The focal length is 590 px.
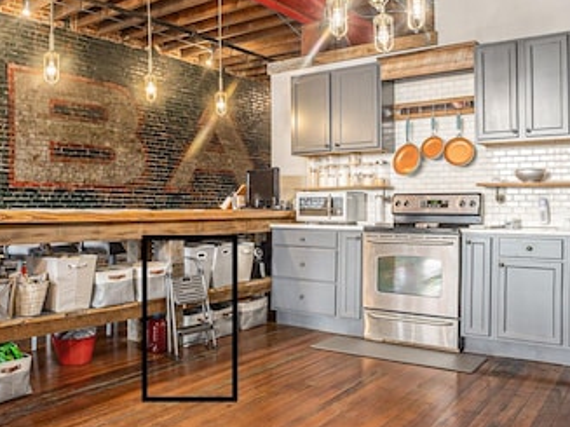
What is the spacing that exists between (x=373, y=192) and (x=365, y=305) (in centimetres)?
134

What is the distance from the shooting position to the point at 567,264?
15.4 feet

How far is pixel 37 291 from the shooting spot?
3.76m

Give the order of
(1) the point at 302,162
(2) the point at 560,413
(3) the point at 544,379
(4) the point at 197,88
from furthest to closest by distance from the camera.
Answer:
1. (4) the point at 197,88
2. (1) the point at 302,162
3. (3) the point at 544,379
4. (2) the point at 560,413

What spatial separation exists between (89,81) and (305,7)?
3.17m

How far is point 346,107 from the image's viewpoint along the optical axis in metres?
6.19

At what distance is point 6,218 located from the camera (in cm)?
338

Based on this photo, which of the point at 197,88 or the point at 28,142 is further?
the point at 197,88

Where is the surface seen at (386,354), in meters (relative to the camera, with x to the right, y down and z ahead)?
(0.79, 1.13, 4.91)

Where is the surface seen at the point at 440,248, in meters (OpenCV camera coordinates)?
(1.26, 0.28, 5.09)

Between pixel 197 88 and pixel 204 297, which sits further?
pixel 197 88

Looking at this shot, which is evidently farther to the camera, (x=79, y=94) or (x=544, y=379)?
(x=79, y=94)

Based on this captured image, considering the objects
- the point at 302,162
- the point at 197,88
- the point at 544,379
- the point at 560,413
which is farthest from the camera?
the point at 197,88

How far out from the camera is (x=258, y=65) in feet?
37.6

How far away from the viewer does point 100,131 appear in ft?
26.7

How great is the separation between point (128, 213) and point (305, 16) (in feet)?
13.4

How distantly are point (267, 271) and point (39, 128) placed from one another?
143 inches

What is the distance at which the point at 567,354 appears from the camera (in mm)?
4785

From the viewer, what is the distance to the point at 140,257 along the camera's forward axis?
4.83 meters

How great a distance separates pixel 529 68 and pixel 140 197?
5.65 meters

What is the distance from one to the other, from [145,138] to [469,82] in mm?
4985

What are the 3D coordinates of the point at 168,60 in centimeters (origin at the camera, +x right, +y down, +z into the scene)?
(-195, -256, 959)

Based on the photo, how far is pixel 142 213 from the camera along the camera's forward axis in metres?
4.44
